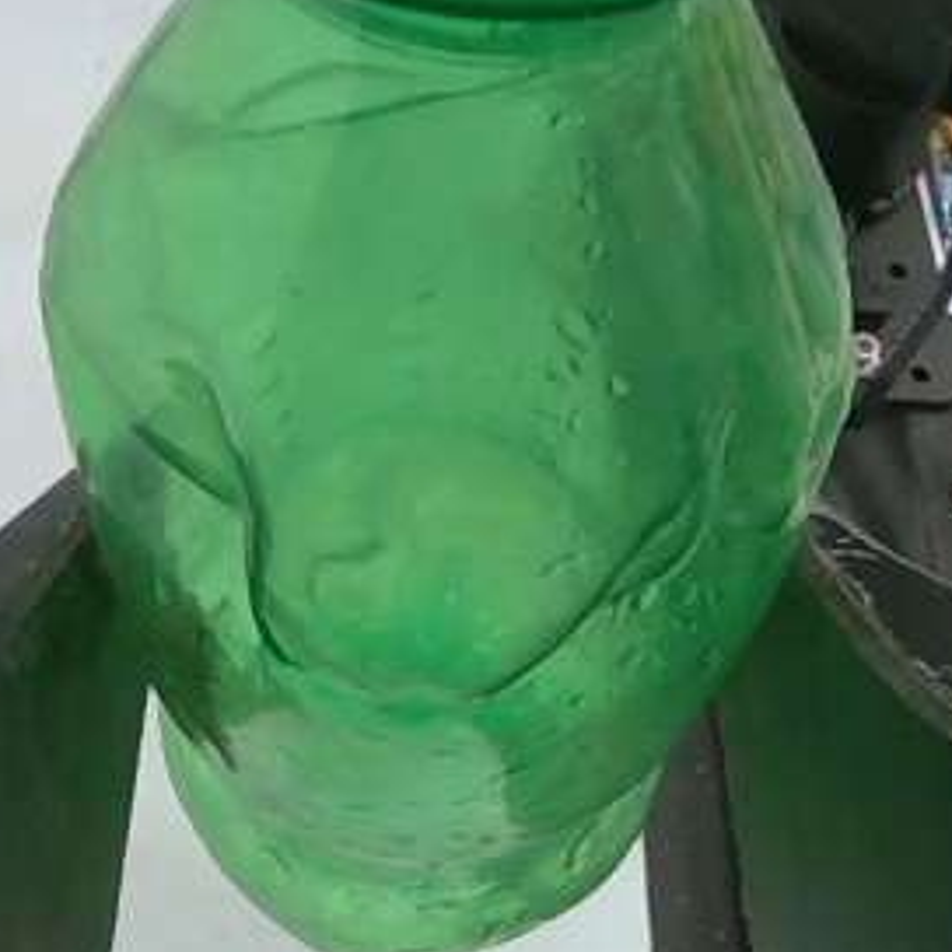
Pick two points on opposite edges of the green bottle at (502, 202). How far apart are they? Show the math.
Actual span: about 5.4 cm
Opposite edges: (67, 174), (839, 225)
Span in pixels = sqrt((839 - 67)^2 + (225 - 174)^2) = 774 px
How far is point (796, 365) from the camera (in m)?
0.094
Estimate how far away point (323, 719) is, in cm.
9.8
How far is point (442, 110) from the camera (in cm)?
7.6
